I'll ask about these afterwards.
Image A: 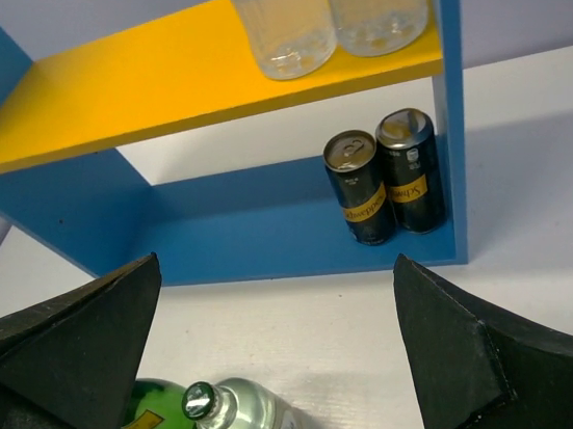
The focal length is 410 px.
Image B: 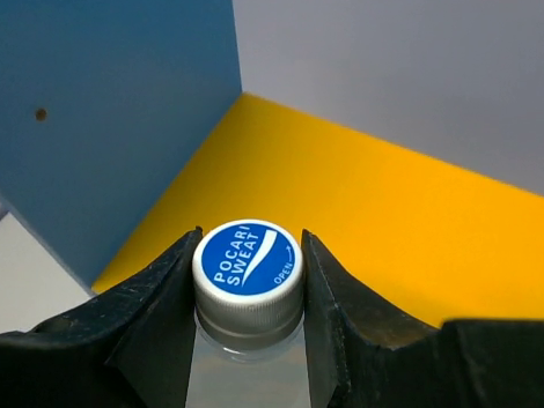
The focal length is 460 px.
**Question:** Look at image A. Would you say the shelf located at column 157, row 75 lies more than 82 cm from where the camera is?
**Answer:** no

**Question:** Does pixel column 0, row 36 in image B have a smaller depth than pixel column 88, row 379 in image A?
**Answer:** no

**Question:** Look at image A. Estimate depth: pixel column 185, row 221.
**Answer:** 64.8 cm

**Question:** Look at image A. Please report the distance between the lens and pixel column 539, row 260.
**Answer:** 43.1 cm

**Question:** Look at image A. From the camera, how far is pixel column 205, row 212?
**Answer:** 64.3 cm

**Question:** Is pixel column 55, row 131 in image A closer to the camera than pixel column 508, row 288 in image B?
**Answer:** no

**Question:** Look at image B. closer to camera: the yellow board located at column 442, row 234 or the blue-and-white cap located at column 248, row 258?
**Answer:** the blue-and-white cap

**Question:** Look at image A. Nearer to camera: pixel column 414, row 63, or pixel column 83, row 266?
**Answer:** pixel column 414, row 63

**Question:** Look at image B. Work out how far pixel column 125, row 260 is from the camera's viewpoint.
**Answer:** 29.8 cm

